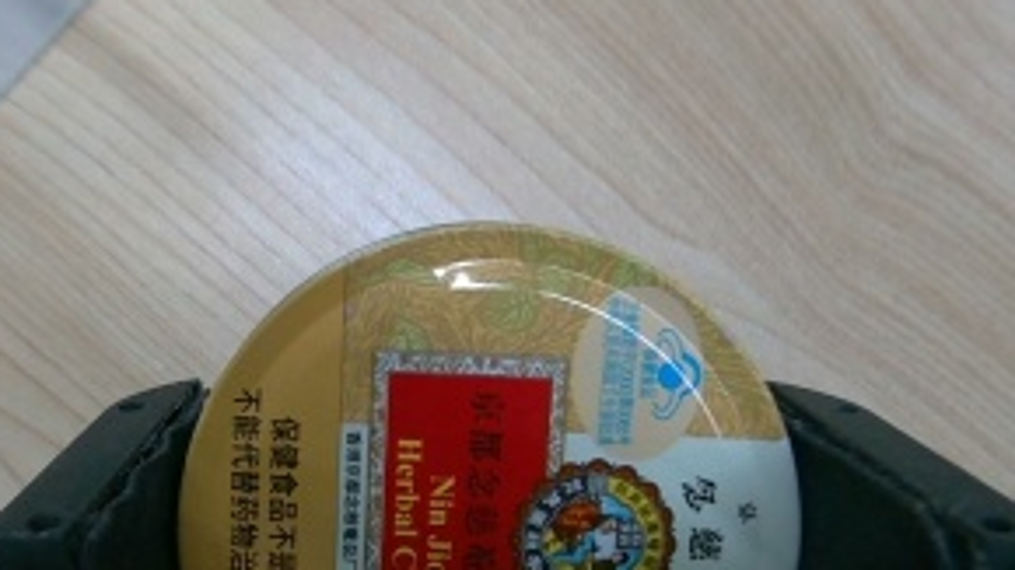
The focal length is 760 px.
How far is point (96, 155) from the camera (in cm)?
16.4
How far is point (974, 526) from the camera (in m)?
0.064
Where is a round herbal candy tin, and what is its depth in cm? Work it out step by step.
Pixel: (491, 501)
Edge pixels: (183, 508), (796, 508)
Apparent size = 796 - 183 = 613 px
Real size ~ 6.5 cm
Distance from the camera = focal length * real size / apparent size = 760 * 6.5 / 613 = 8.1 cm
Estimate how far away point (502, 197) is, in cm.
16.6
